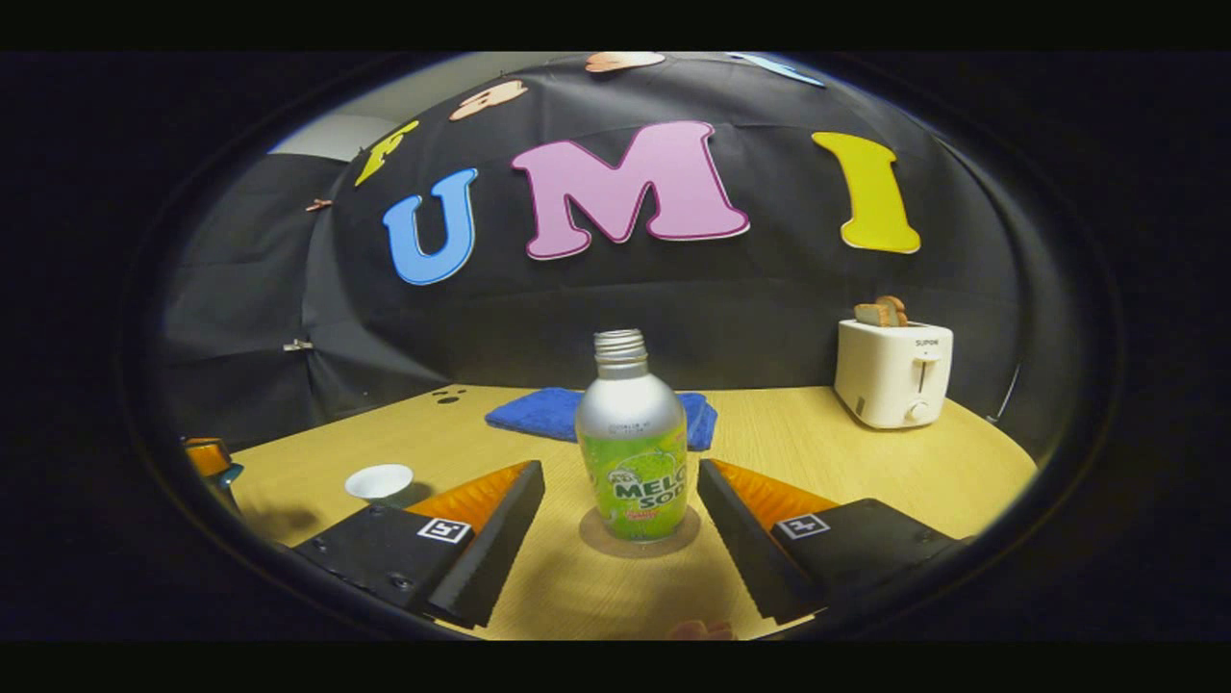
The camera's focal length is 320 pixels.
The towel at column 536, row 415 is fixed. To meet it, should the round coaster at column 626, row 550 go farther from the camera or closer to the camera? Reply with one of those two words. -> farther
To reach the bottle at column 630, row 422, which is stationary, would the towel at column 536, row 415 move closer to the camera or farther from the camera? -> closer
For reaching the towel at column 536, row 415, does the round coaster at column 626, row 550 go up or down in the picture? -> up
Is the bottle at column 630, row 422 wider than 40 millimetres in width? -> yes
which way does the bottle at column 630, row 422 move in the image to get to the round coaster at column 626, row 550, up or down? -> down
